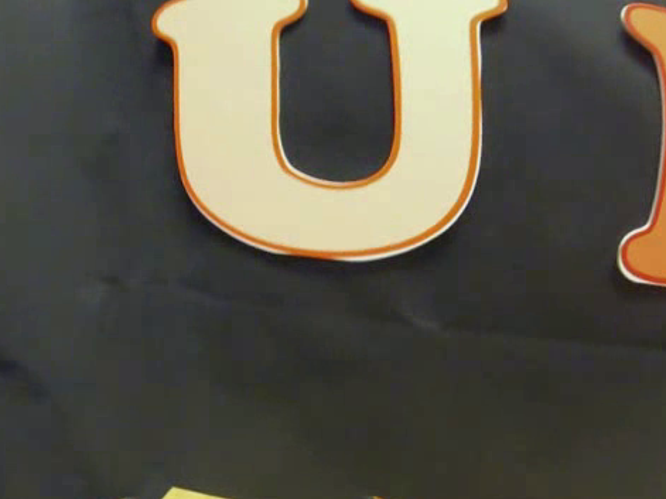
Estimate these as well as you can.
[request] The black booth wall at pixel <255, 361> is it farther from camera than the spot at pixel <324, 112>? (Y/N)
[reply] Y.
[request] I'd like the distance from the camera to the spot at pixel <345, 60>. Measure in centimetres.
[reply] 37.6 centimetres.
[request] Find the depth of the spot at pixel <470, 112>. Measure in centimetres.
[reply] 35.7 centimetres.
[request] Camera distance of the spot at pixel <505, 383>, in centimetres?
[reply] 40.2 centimetres.
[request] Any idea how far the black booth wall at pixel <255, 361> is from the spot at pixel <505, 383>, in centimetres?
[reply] 25.8 centimetres.
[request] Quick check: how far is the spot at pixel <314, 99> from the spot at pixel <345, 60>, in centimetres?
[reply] 5.2 centimetres.
